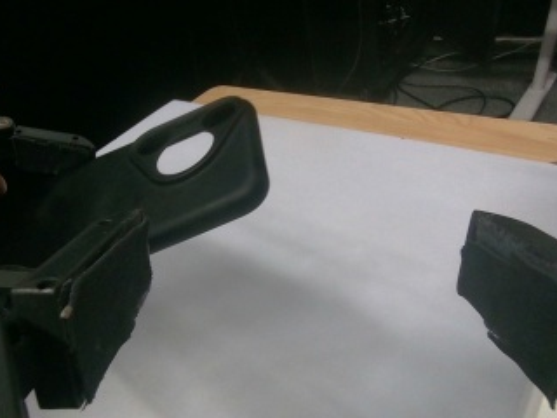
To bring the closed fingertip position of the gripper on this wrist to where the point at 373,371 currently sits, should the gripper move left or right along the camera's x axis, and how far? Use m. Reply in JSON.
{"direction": "right", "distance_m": 0.054}

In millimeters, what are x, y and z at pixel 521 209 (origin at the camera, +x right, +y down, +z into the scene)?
(194, 1, 308)

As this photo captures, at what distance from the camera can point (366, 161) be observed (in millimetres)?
395

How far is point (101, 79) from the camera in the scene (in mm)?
1112

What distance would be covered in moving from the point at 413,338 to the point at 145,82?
1.255 m

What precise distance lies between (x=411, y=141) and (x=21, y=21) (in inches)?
38.80

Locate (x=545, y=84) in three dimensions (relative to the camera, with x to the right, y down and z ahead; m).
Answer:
(1.026, -0.479, 1.479)

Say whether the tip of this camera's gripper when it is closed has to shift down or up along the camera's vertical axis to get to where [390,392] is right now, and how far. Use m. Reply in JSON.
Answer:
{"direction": "down", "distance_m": 0.101}

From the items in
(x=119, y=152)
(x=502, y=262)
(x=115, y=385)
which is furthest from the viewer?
(x=115, y=385)

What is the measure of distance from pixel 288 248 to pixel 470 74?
1742 millimetres

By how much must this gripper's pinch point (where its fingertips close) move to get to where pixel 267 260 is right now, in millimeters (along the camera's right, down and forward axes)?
(-15, 36, 211)

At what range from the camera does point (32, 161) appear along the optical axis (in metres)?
0.198

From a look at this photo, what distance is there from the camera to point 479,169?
0.352 m

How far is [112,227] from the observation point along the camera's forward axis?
3.13 inches

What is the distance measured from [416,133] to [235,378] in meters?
0.341

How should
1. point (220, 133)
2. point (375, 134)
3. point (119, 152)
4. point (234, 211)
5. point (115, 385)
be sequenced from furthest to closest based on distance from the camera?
point (375, 134), point (115, 385), point (119, 152), point (220, 133), point (234, 211)

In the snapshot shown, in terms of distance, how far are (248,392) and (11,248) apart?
16.3cm

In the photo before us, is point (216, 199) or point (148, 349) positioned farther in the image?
point (148, 349)

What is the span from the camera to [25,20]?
89.4 centimetres

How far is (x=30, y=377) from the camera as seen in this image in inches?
2.44

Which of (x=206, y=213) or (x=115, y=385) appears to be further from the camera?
(x=115, y=385)

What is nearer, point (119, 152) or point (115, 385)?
point (119, 152)

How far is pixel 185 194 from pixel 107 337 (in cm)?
8.5

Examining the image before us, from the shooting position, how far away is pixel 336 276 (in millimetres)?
297

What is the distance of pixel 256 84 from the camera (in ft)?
5.319

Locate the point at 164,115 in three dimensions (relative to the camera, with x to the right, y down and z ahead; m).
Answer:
(-0.181, -0.148, 0.591)

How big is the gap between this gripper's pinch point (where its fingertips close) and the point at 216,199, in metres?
0.043
